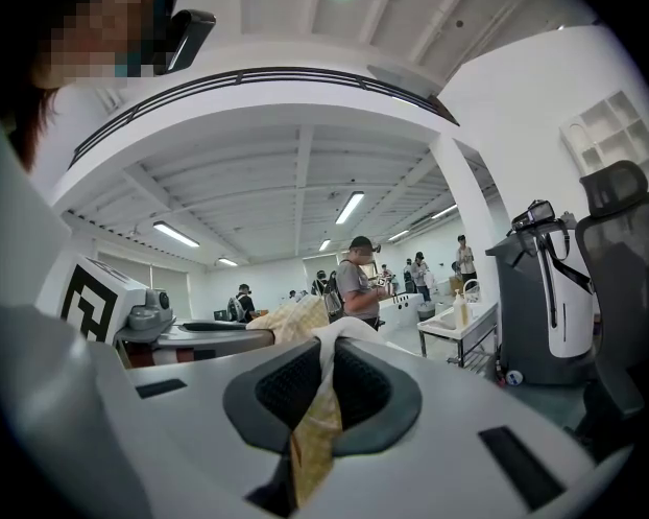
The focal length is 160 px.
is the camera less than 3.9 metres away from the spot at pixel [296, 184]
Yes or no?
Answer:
Yes.
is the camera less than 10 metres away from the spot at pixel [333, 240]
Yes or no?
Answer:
Yes.
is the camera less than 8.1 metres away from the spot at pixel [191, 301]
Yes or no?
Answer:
Yes.
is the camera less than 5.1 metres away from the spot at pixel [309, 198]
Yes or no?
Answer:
Yes.
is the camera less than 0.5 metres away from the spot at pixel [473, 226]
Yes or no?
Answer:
No.
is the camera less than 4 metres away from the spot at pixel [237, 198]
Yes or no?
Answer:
Yes.
